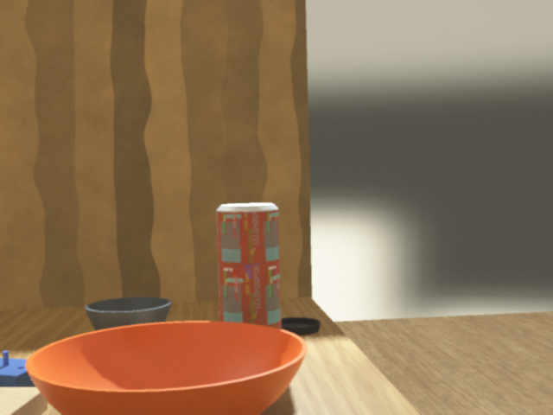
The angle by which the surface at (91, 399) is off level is 67°.
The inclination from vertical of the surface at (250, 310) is 0°.
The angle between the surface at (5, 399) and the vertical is 90°.
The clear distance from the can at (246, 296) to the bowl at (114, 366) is 0.043 meters.
